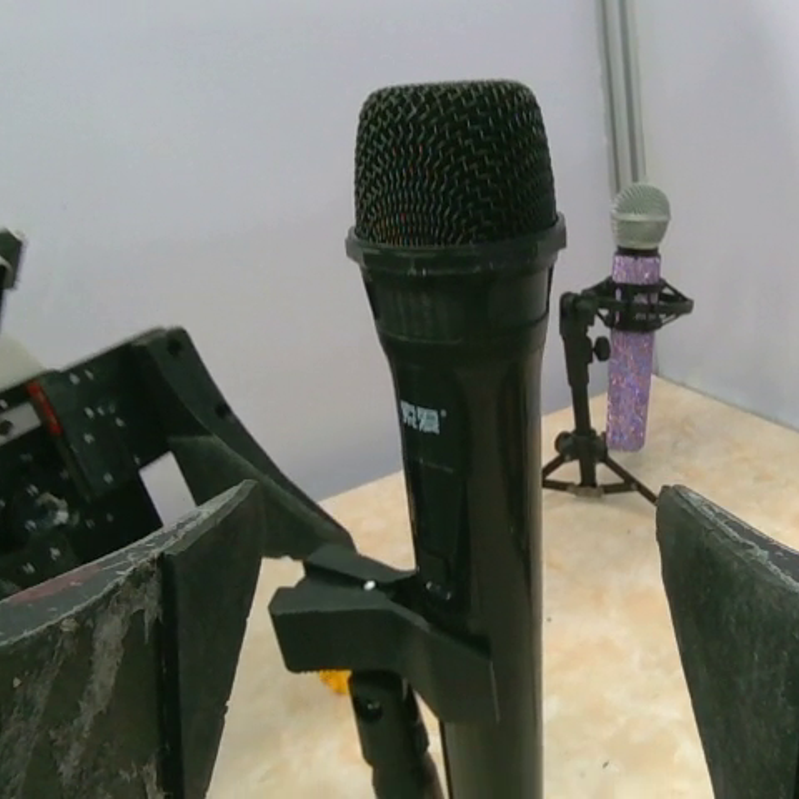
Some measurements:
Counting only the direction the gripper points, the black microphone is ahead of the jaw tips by 4.0 centimetres.
